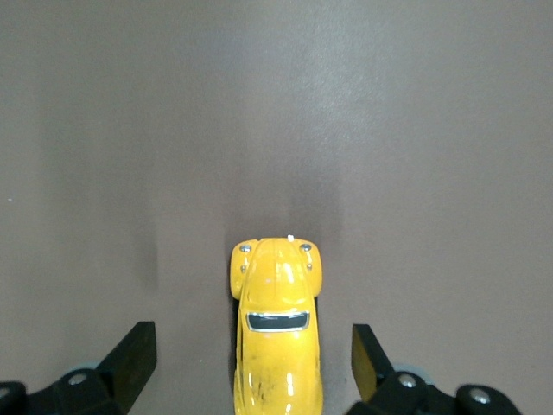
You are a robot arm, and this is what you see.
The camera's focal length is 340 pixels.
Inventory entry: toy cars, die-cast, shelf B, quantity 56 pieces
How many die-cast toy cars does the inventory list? 56 pieces
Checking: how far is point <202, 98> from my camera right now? 18.0 centimeters
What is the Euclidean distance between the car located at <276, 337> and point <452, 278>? 11.1 centimeters
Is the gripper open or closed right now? It's open.
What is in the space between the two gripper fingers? The rear part of a yellow toy car is between the fingers.
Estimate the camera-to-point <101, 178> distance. 17.6 centimeters
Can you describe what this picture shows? A yellow toy car sits on a plain grey surface, with the black fingers of a gripper on either side at the bottom of the view.
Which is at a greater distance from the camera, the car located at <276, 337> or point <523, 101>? Point <523, 101>
